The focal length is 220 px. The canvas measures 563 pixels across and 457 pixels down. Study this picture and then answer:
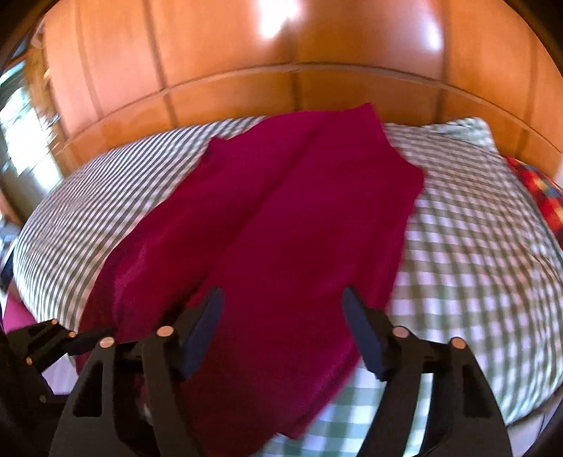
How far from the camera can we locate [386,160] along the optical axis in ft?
0.952

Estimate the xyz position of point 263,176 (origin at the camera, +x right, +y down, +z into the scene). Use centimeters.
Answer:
(-1.6, -7.4, 26.6)

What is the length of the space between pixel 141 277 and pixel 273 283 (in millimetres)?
142

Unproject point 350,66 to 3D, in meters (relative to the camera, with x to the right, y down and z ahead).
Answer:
(0.180, -0.410, 0.384)

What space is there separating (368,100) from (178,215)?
0.514 meters

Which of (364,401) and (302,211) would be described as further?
(302,211)

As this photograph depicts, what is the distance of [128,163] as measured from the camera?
0.466m

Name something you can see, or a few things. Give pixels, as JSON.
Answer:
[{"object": "red plaid pillow", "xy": [542, 197]}]

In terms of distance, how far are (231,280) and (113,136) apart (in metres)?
0.983

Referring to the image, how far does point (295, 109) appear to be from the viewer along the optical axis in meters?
0.514

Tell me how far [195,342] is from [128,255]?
0.684ft

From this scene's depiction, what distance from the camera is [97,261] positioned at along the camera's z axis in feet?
0.831

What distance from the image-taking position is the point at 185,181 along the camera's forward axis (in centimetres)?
32.2

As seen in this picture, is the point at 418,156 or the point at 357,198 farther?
the point at 418,156

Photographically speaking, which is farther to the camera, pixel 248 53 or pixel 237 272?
pixel 248 53

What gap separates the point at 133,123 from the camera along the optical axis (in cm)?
63.2

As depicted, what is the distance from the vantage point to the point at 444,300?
0.167 meters

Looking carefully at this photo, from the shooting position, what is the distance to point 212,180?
27.4 cm
